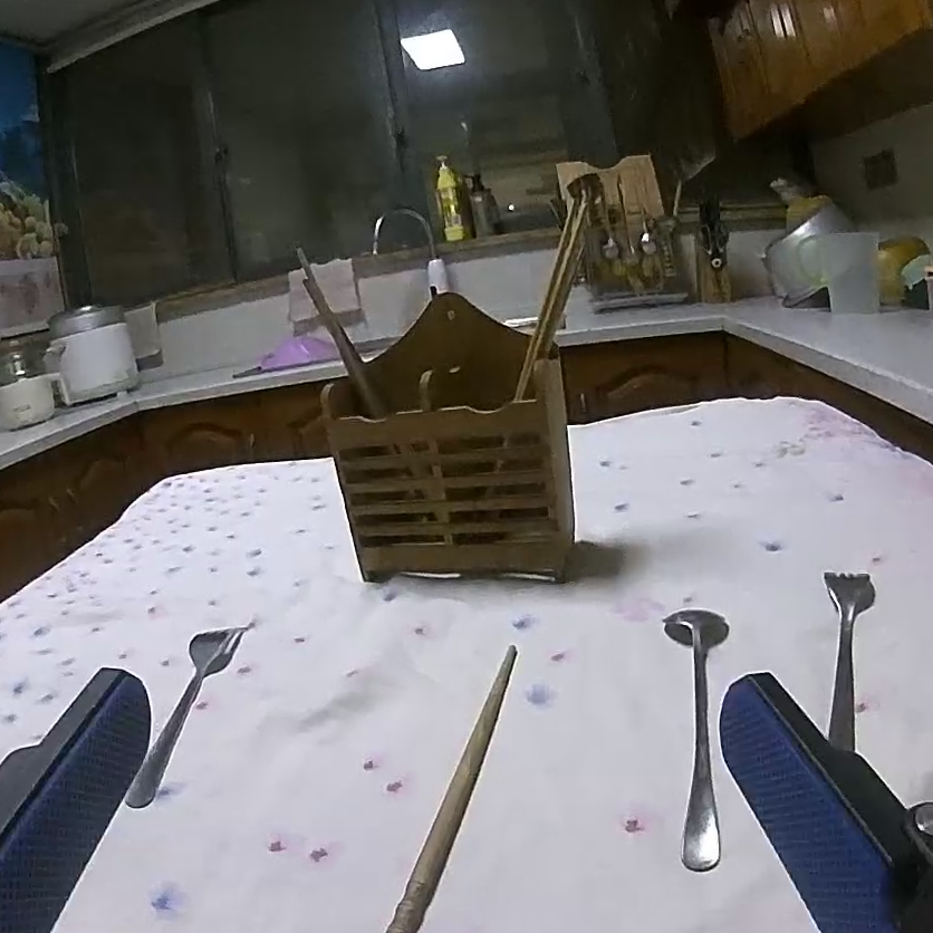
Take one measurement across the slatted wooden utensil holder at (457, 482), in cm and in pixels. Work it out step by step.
True span: about 18.8 cm
Opposite edges: (435, 298), (457, 572)
Span in the image = sqrt((457 - 435)^2 + (572 - 298)^2) = 275 px
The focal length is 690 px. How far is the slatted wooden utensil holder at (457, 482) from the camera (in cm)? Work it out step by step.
Distance = focal length * true span / span in the image = 690 * 18.8 / 275 = 47.2 cm
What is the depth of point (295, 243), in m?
2.171
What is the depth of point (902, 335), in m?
0.810
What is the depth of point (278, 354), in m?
1.774
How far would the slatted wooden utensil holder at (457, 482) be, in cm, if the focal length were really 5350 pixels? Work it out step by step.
Distance = focal length * true span / span in the image = 5350 * 18.8 / 275 = 365.7 cm
